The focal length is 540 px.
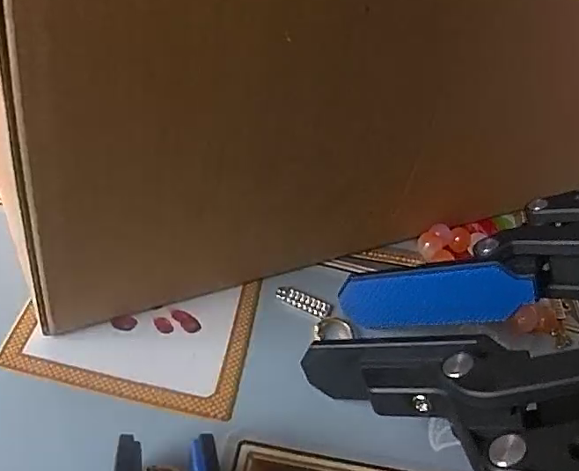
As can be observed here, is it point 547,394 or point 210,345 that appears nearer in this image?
point 547,394

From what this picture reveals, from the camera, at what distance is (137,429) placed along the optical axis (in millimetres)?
119

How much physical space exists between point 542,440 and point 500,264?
63mm

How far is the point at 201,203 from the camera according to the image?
13.2 cm

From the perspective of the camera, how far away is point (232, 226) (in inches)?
5.65

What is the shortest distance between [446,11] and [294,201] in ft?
0.223

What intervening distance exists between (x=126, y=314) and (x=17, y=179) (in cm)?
5.6

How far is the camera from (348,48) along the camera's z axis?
12.3 centimetres

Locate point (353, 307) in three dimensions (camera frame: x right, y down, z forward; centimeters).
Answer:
(1.9, 2.0, 15.7)

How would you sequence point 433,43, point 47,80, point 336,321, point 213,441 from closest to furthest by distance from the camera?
point 47,80
point 213,441
point 433,43
point 336,321

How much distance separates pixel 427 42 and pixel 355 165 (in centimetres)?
4.1

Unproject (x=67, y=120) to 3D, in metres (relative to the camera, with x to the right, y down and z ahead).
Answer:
(-0.042, -0.024, 0.098)

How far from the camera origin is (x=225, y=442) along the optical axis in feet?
0.402

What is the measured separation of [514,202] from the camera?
0.230 metres

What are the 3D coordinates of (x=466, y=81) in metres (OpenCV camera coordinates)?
(0.055, -0.047, 0.155)

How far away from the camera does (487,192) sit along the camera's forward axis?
0.684ft

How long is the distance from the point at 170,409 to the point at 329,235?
0.075m

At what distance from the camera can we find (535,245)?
0.467 ft

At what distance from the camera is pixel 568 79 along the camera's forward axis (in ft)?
0.614

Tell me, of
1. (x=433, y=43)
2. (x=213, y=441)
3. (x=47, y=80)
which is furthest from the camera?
(x=433, y=43)

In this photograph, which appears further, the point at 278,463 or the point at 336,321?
the point at 336,321

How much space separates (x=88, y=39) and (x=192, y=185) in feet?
0.150

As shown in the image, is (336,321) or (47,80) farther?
(336,321)
